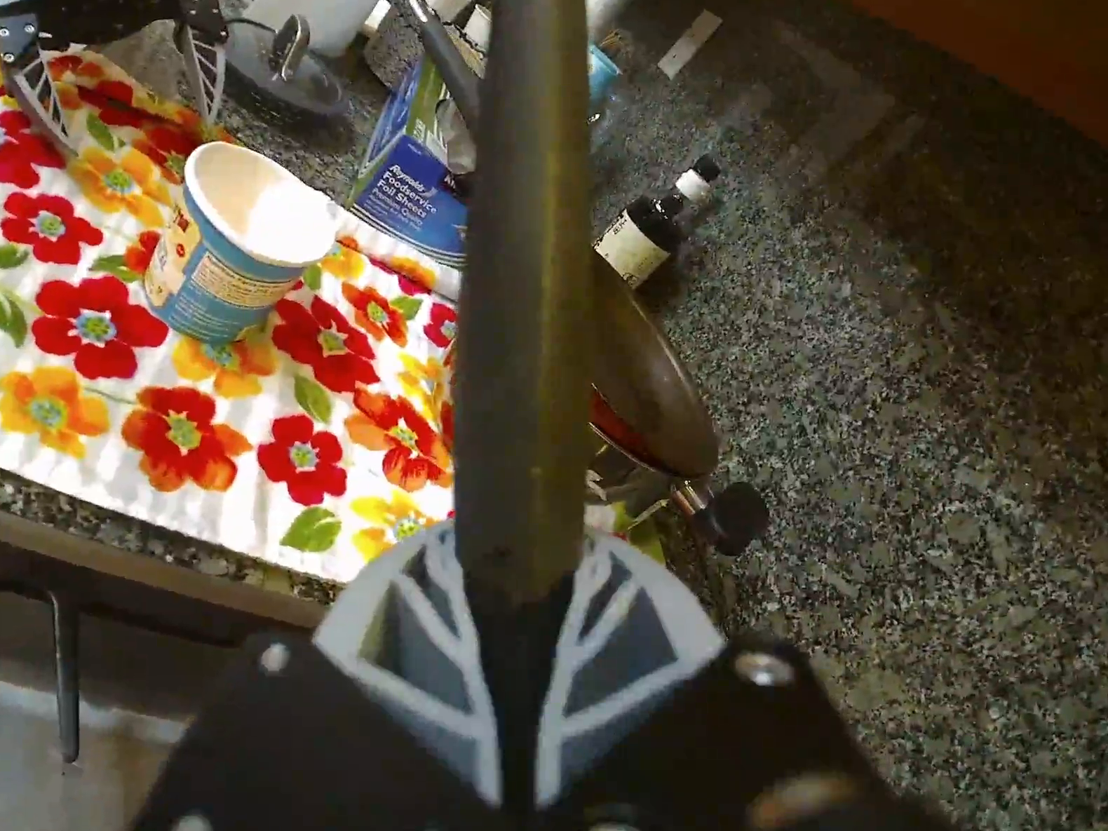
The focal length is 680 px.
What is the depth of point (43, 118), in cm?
36.1
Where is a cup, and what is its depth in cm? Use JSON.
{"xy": [224, 239], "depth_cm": 33.6}
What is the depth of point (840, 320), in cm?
58.4
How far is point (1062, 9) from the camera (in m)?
0.347
